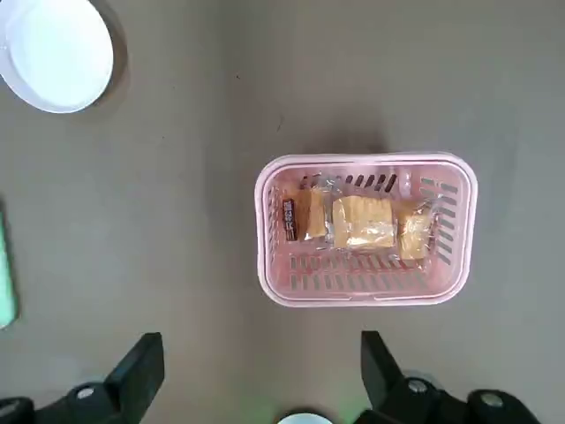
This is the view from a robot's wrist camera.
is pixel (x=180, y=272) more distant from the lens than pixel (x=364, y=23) Yes
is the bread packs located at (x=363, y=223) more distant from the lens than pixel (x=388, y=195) No
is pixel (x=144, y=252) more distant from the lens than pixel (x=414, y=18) Yes
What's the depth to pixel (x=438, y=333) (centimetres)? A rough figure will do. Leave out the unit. 62
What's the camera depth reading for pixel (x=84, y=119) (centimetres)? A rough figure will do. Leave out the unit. 55
